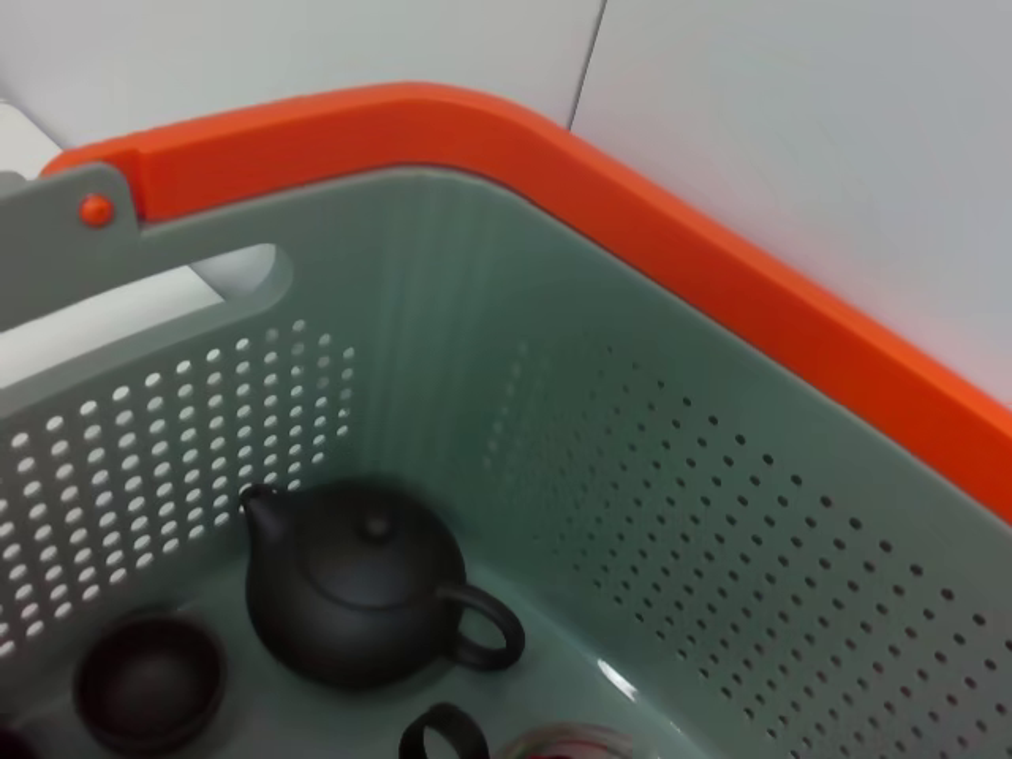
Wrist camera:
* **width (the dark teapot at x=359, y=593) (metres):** 0.079
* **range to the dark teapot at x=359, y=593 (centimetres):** 33.7
